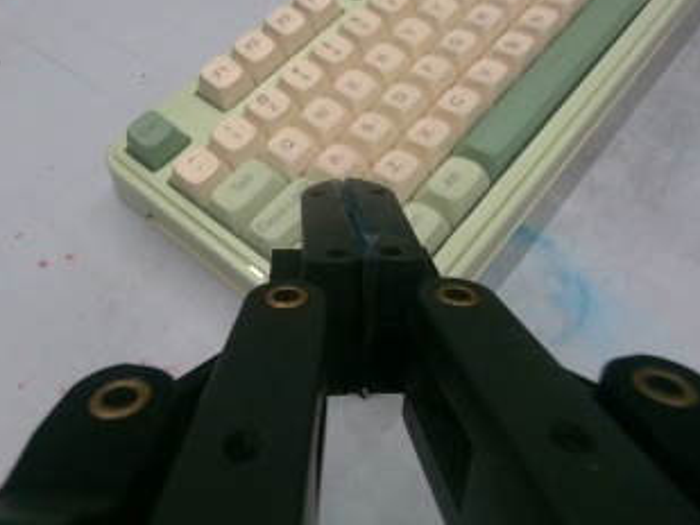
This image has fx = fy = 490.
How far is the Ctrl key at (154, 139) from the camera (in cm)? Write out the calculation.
True size ≈ 1.8 cm
Endpoints: (139, 159), (169, 122)
Size in pixels = √((169 − 139)² + (159 − 122)²) = 48 px
Distance = focal length × true size / size in pixels = 490 × 1.8 / 48 = 18.4 cm
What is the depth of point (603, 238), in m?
0.176
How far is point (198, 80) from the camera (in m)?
0.210
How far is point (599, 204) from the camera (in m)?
0.183
